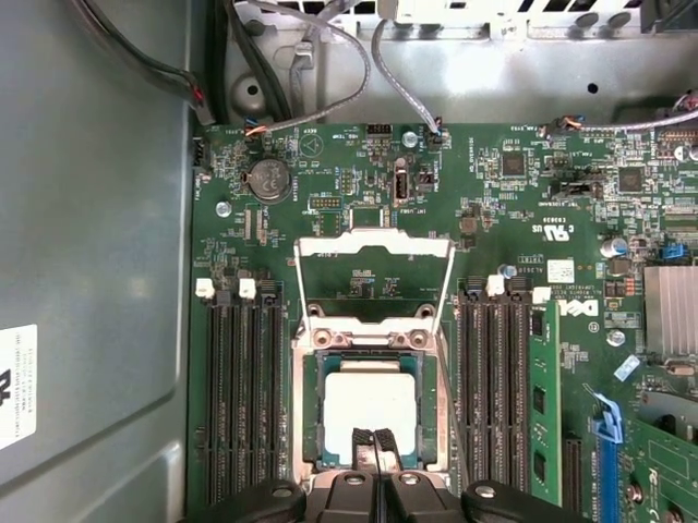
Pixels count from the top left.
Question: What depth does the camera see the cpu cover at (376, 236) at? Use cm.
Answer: 16.3 cm.

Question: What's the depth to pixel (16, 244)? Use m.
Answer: 0.111 m.

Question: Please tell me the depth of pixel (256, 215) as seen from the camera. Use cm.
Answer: 21.9 cm.

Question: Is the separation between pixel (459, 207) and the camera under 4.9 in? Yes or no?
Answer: No.

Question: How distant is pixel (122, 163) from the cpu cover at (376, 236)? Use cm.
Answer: 10.0 cm.

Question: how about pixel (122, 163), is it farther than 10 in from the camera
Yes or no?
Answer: No.

